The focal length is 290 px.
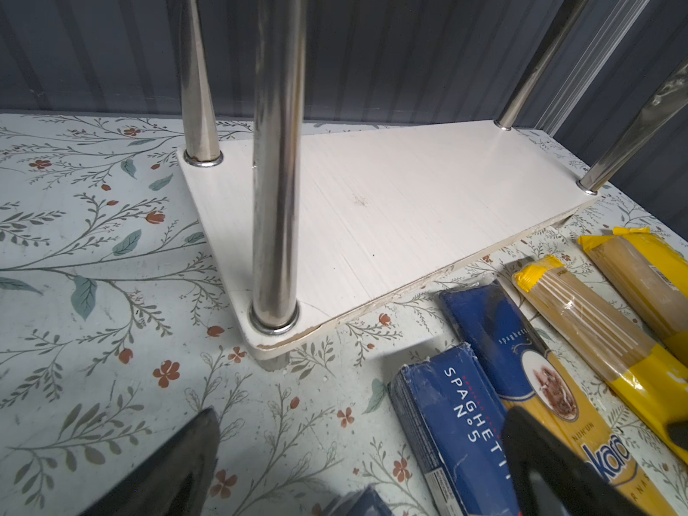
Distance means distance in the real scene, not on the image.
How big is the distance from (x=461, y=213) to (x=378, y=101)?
0.34 meters

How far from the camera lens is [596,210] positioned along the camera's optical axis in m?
0.50

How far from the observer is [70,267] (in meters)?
0.24

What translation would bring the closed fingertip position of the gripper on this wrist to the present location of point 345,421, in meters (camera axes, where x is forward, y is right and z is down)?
(0.118, -0.003, 0.060)

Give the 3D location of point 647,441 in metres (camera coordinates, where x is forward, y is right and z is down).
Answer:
(0.246, 0.276, 0.156)

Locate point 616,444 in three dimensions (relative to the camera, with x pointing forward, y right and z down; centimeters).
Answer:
(21.5, 21.5, 13.7)

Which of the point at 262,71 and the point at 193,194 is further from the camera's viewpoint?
the point at 193,194

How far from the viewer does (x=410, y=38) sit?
47.6 centimetres

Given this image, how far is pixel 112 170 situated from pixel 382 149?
0.29 meters

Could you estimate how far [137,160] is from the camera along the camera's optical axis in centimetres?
33.5

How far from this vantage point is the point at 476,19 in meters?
0.49

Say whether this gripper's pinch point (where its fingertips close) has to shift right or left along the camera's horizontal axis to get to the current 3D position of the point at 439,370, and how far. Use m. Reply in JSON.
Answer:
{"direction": "right", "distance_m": 0.066}

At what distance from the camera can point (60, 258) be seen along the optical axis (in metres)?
0.25

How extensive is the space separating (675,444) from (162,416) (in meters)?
0.41

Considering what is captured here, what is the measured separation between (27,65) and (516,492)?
1.863ft

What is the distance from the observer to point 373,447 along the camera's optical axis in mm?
205

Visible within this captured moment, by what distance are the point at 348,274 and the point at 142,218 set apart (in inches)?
8.44

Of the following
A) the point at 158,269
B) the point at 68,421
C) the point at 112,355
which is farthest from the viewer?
the point at 158,269

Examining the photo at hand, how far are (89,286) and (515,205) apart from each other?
1.352 ft

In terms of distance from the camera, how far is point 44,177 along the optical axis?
0.29 metres

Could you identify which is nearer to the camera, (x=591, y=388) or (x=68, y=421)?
(x=68, y=421)

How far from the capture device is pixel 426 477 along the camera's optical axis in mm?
190

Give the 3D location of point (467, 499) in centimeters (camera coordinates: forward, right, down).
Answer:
(16.5, 7.3, 13.1)

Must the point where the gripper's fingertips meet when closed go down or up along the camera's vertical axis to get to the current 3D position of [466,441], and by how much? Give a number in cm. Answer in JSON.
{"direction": "down", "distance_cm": 5.8}

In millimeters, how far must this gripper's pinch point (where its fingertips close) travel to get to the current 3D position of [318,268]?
125

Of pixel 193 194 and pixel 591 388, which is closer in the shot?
pixel 193 194

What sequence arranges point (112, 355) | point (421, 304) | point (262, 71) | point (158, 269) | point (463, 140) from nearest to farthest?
point (262, 71) → point (112, 355) → point (158, 269) → point (421, 304) → point (463, 140)
